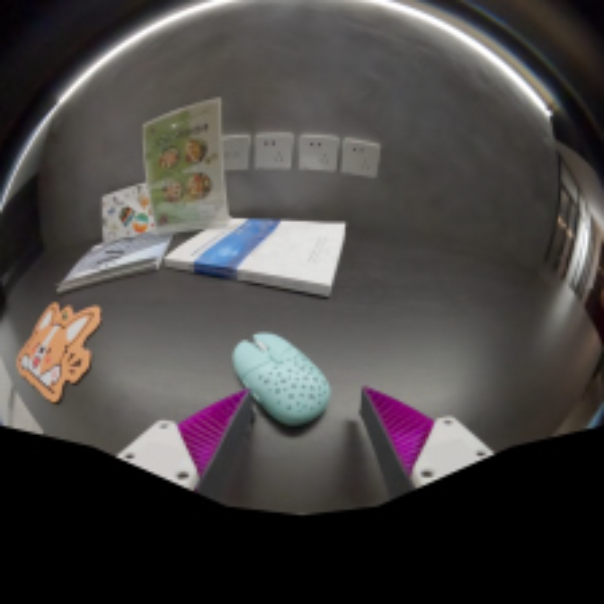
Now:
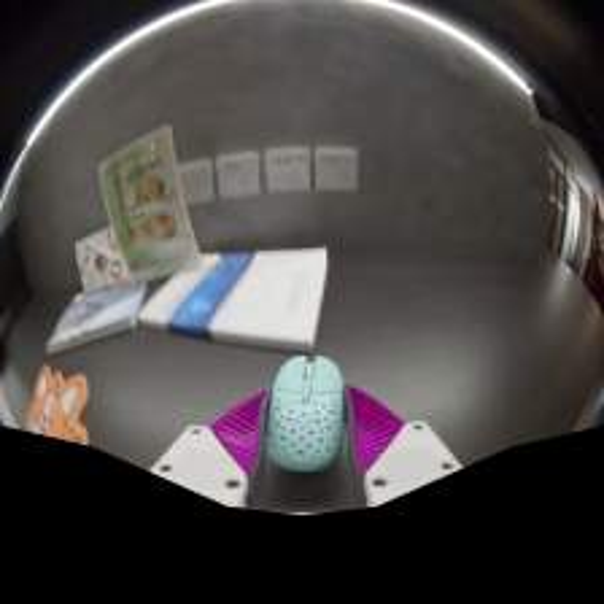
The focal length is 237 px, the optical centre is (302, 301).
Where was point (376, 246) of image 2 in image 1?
[388, 232]
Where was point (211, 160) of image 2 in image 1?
[251, 134]
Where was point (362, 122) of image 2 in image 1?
[388, 121]
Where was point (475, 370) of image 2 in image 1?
[473, 335]
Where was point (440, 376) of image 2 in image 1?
[442, 332]
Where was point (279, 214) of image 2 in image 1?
[305, 190]
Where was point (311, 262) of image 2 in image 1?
[331, 231]
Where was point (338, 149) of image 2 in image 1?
[364, 141]
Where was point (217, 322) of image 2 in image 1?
[244, 264]
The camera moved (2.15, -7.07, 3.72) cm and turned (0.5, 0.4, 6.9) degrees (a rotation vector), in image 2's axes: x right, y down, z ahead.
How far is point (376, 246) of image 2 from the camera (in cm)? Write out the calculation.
In image 1: (388, 232)
Lens distortion: too large to triangulate
Depth ≈ 53.8 cm
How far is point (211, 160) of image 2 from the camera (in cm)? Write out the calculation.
In image 1: (251, 134)
Lens distortion: too large to triangulate
Depth ≈ 40.0 cm
